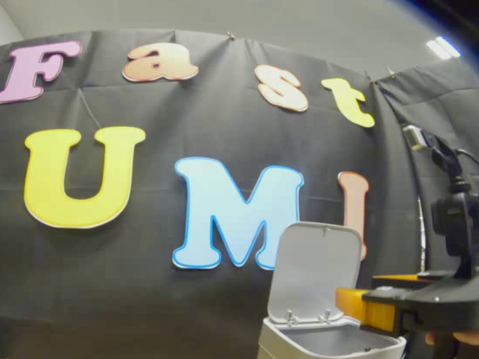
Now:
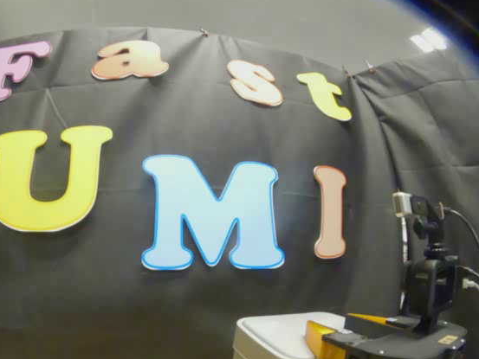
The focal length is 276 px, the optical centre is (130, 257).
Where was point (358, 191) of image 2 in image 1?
[380, 197]
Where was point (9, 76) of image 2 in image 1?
[40, 75]
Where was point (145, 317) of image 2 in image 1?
[173, 314]
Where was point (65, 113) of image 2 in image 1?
[98, 113]
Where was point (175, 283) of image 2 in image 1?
[204, 282]
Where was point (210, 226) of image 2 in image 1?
[239, 227]
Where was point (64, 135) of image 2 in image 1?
[98, 135]
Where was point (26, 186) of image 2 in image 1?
[60, 183]
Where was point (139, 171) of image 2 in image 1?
[171, 172]
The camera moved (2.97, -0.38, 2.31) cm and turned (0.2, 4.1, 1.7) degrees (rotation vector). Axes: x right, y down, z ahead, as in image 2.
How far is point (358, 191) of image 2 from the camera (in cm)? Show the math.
In image 1: (380, 197)
Lens distortion: too large to triangulate
Depth by eye ≈ 74.8 cm
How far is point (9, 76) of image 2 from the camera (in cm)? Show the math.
In image 1: (40, 75)
Lens distortion: too large to triangulate
Depth by eye ≈ 71.7 cm
